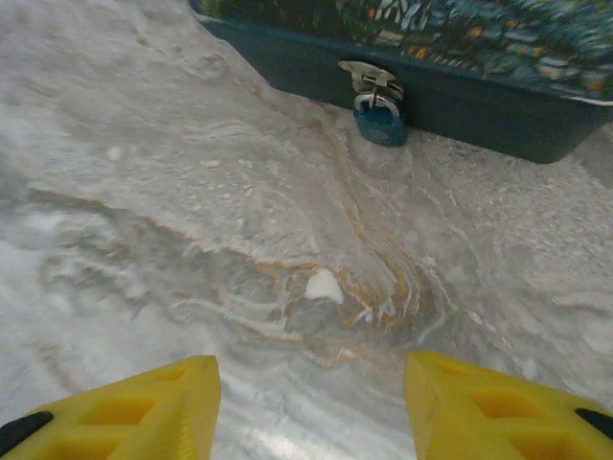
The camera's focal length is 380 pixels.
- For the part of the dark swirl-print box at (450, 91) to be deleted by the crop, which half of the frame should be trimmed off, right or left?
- right
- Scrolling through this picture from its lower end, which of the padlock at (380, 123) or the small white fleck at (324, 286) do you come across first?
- the small white fleck
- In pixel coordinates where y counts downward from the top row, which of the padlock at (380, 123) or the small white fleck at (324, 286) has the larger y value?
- the small white fleck
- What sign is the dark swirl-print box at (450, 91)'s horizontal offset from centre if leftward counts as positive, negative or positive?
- negative
